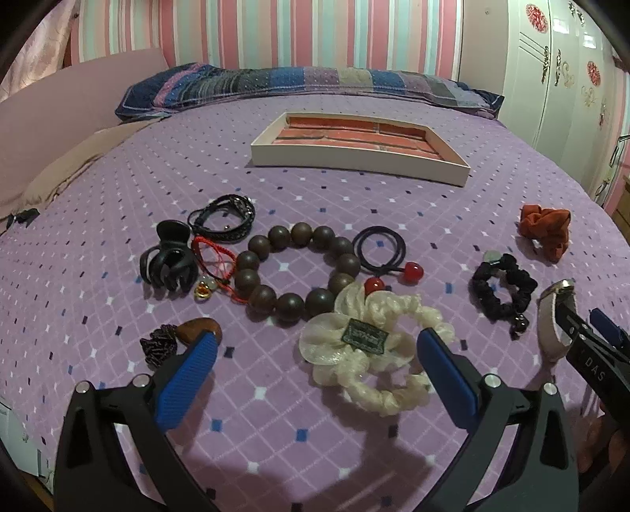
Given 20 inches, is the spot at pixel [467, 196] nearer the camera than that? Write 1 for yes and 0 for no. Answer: 1
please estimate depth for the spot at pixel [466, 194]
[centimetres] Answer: 30 centimetres
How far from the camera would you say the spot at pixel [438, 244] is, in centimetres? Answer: 21 centimetres
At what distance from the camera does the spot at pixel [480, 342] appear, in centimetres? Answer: 14 centimetres
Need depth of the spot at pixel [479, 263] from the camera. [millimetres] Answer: 193 millimetres
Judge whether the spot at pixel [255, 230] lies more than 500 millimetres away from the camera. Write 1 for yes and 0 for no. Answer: 0
